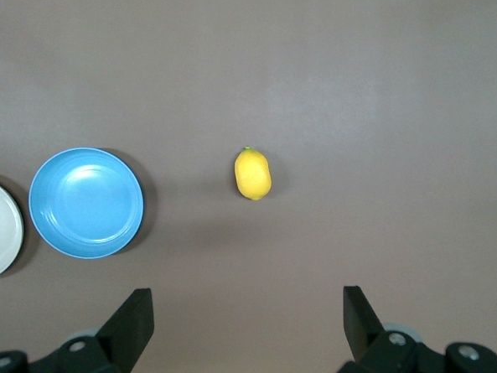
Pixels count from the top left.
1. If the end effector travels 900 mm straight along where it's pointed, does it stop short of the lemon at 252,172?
Nope.
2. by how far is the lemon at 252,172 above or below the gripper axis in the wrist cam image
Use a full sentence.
For the arm to point straight at the lemon at 252,172, its up/down shift in the gripper's own frame is 18 mm up.
